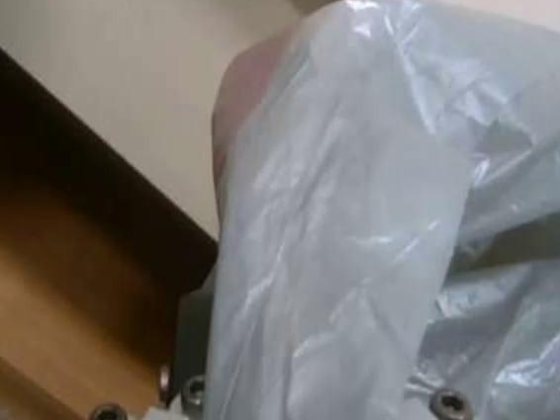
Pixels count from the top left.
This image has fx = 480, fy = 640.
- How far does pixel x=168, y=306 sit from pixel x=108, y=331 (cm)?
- about 9.8 centimetres
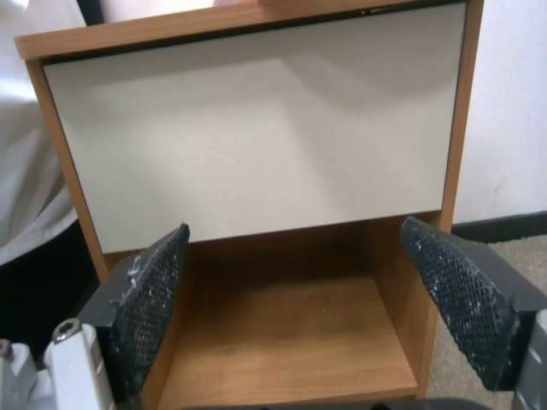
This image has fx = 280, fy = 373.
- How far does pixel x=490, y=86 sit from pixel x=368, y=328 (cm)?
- about 46.8 centimetres
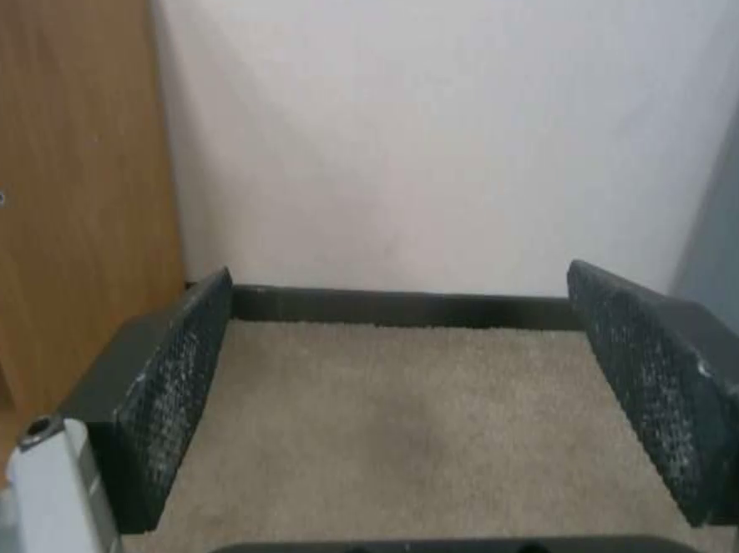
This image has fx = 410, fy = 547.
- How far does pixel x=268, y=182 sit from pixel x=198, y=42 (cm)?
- about 17.3 centimetres
